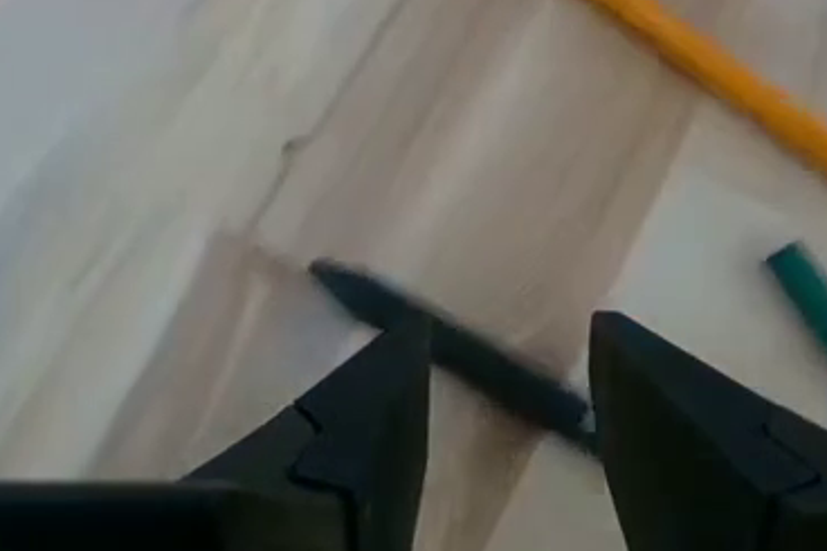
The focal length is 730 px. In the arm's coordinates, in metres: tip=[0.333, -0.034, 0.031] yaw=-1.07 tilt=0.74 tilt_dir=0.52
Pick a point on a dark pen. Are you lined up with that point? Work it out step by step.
Dark pen: at (455, 358)
Where the gripper would land if it went straight down: (502, 392)
Offset right in the picture ≈ -0.010 m
Offset up in the picture ≈ 0.007 m
Picture right, in the arm's axes = (cos(yaw), sin(yaw)) = (cos(-1.07), sin(-1.07)) = (0.480, -0.877)
Picture up, in the arm's axes = (-sin(yaw), cos(yaw)) = (0.877, 0.480)
Move = offset right * picture right + offset up * picture up = -0.010 * (0.480, -0.877) + 0.007 * (0.877, 0.480) = (0.001, 0.012) m
Goal = tip + move = (0.333, -0.034) + (0.001, 0.012) = (0.334, -0.022) m
Distance to move = sqrt(0.001^2 + 0.012^2) = 0.012 m
Lined up (within 0.02 m)? 0.012 < 0.02, so yes
